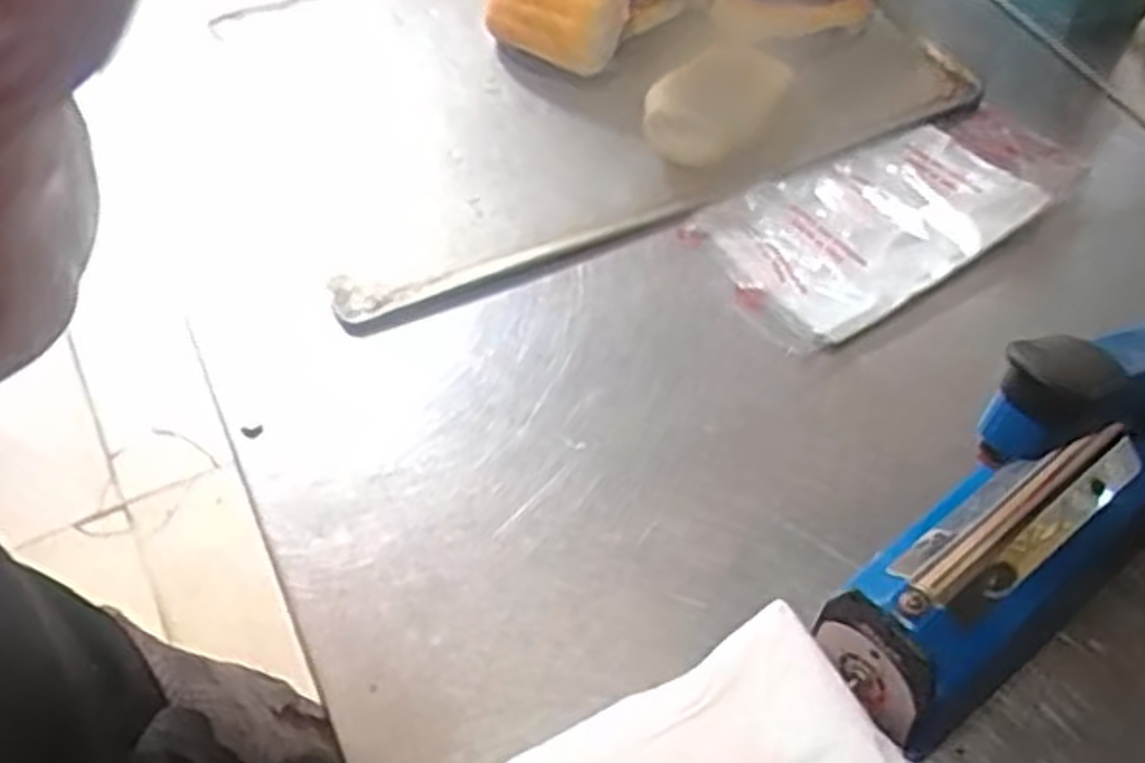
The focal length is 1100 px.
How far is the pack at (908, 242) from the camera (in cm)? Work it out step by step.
Opposite edges: (740, 298), (1068, 150)
Physical span ≈ 22.4 cm
Span in the image = sqrt((1068 - 740)^2 + (298 - 150)^2) = 360 px
Depth = focal length * physical span / span in the image = 1100 * 22.4 / 360 = 68.4 cm
